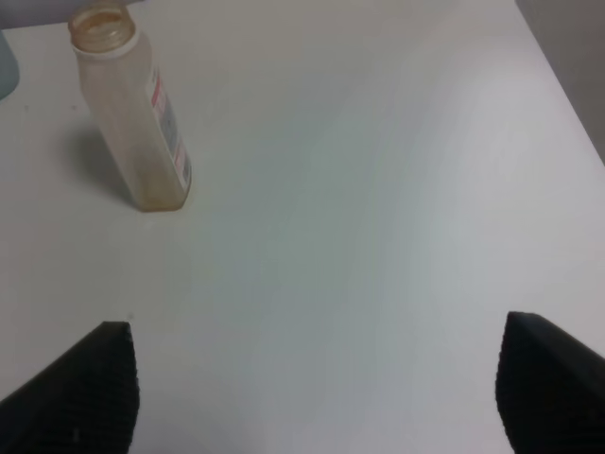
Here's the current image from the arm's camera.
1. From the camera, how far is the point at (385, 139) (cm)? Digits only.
44.6
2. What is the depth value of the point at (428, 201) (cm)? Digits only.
40.6
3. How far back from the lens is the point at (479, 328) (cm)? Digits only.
34.4
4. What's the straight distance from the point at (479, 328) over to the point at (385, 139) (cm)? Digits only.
17.0
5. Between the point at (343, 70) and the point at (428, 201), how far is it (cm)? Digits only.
16.1
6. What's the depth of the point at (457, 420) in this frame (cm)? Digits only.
31.2
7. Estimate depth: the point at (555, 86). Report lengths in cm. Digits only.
47.2
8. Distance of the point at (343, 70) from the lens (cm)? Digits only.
50.0
